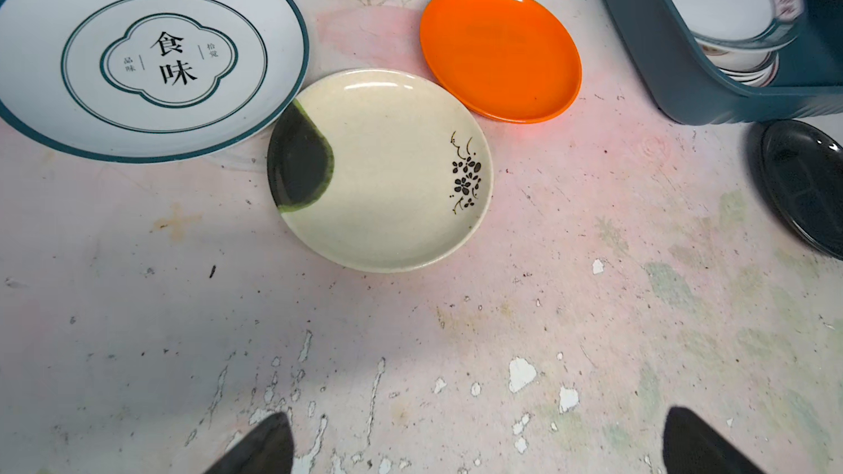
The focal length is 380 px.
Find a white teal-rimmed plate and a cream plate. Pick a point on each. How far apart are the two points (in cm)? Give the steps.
White teal-rimmed plate: at (140, 48), depth ≈ 26.8 cm
Cream plate: at (380, 169), depth ≈ 27.9 cm
Gap across the image ≈ 18.4 cm
Depth gap = 27.9 − 26.8 = 1.1 cm
Straight-line distance = √(gap across the image² + depth gap²) = √(18.4² + 1.1²) = 18.4 cm
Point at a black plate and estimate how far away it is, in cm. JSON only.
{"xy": [822, 189], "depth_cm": 39.6}
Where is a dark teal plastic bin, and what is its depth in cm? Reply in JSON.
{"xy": [641, 31], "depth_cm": 37.7}
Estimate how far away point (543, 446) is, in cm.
23.7
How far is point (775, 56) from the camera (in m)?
0.410
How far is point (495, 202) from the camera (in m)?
0.295
